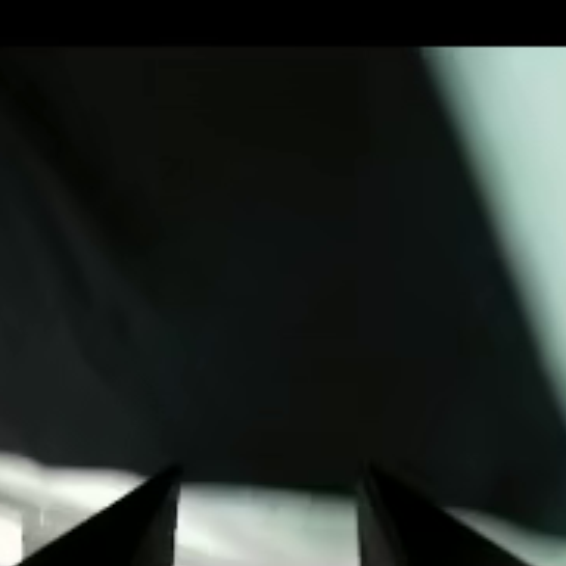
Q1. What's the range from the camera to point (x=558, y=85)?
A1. 0.173 m

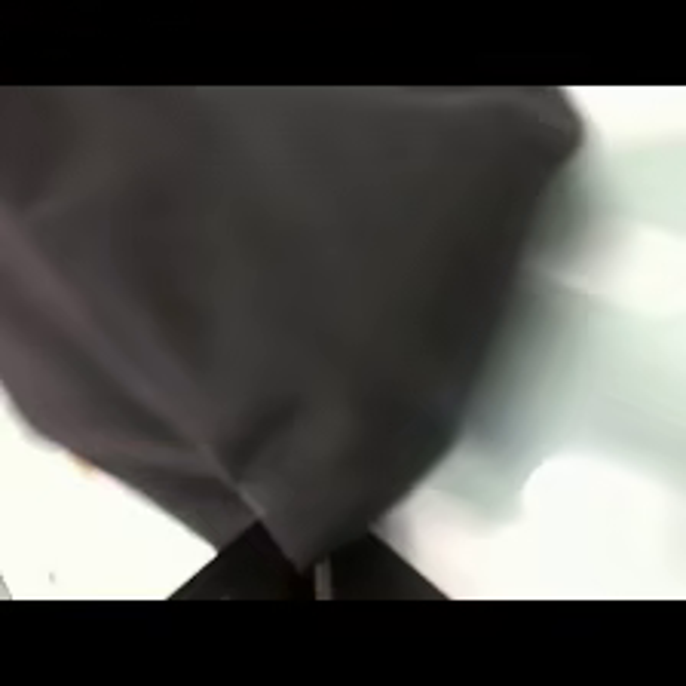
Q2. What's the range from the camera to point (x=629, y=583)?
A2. 0.152 m

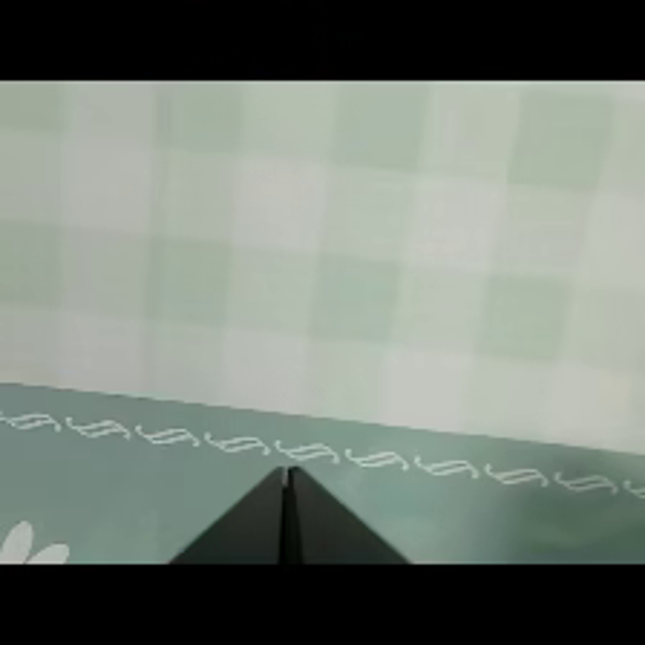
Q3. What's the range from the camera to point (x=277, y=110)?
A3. 0.315 m

